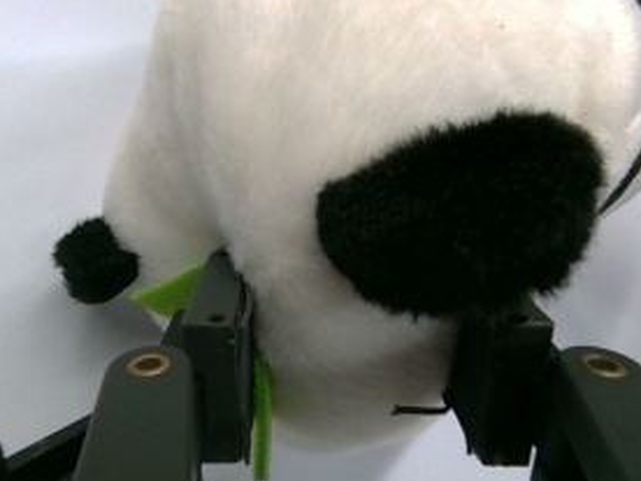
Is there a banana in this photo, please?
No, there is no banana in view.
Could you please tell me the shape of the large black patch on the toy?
A rounded, uneven oval
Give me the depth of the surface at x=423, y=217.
Around 8.5cm.
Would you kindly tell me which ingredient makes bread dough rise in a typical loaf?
Yeast
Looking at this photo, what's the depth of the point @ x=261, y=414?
Close to 9.1cm.
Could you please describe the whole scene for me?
A white plush toy with black fuzzy patches sits between the two dark jaws of a gripper. Some bright green material shows beside the left jaw. The background is a plain, pale surface.
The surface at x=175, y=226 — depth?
It's roughly 10.4cm from the lens.
